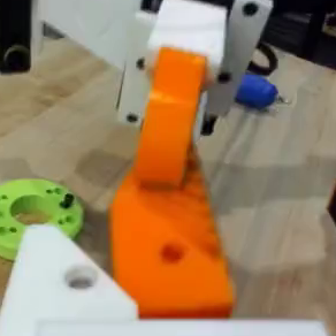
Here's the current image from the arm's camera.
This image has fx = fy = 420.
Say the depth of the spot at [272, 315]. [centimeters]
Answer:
35.1 cm
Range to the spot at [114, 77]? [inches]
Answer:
25.1 in
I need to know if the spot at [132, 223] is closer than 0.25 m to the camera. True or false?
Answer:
true
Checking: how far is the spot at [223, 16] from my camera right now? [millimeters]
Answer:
189 mm
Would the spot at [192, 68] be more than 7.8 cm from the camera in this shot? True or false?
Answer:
true
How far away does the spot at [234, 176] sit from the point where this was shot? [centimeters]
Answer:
50.3 cm
